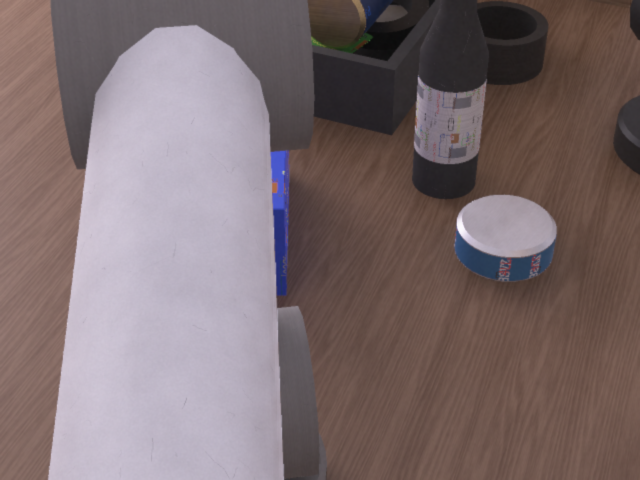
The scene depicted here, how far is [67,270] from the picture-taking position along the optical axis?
3.149ft

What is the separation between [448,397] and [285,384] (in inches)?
8.42

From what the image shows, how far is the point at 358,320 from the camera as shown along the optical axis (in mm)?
911

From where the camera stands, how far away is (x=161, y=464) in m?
0.361

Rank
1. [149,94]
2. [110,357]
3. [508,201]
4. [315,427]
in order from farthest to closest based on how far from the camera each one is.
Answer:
[508,201] → [315,427] → [149,94] → [110,357]

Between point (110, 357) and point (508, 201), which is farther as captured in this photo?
point (508, 201)

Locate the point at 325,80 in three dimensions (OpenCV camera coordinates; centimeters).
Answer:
(0.5, -15.9, 111.4)

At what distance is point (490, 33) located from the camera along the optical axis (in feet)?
4.113

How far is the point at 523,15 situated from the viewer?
122.6cm

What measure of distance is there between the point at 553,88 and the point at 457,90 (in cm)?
26.2

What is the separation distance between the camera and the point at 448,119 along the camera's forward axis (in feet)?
3.225

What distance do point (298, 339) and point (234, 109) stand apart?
0.743 ft

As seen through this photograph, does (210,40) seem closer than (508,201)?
Yes

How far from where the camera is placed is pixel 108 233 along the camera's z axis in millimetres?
438

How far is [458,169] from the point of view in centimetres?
101.8

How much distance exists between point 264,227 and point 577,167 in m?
0.672

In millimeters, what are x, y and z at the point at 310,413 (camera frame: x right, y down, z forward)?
(-6, 104, 671)

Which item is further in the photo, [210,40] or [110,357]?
[210,40]

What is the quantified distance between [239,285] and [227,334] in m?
0.027

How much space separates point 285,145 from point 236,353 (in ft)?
0.627

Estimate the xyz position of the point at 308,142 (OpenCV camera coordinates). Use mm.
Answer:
(-6, -50, 571)

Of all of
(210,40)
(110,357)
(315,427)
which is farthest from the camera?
(315,427)

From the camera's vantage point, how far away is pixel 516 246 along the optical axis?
3.048 feet
